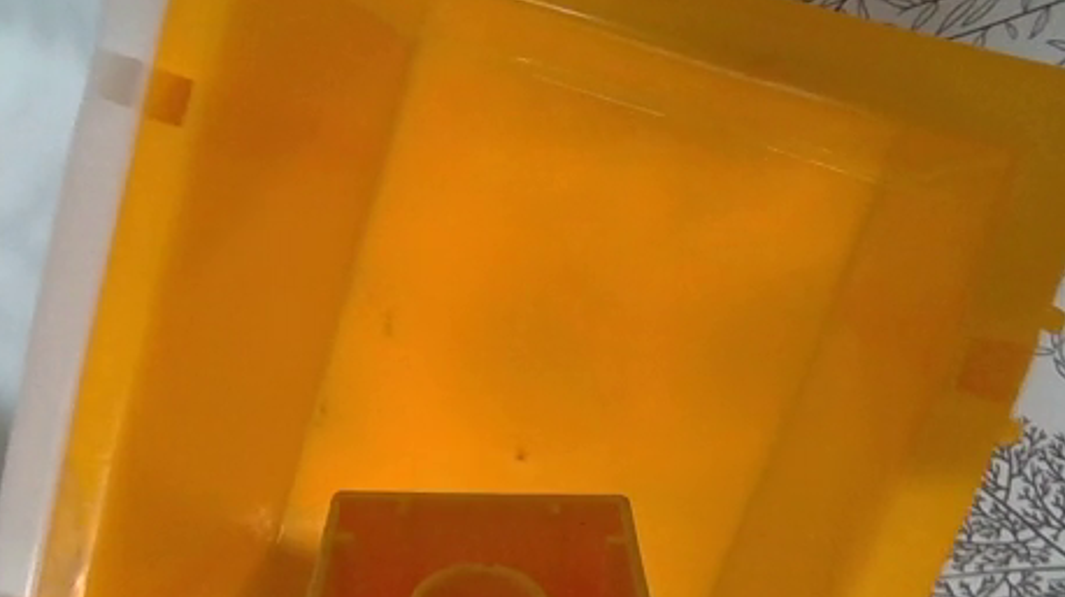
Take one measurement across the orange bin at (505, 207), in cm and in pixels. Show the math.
Actual size ≈ 12.2 cm
Opposite edges: (106, 279), (964, 509)
Size in pixels = √((964 − 106)² + (509 − 279)²) = 888 px
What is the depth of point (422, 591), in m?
0.10
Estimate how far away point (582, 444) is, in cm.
19.8
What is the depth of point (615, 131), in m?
0.19
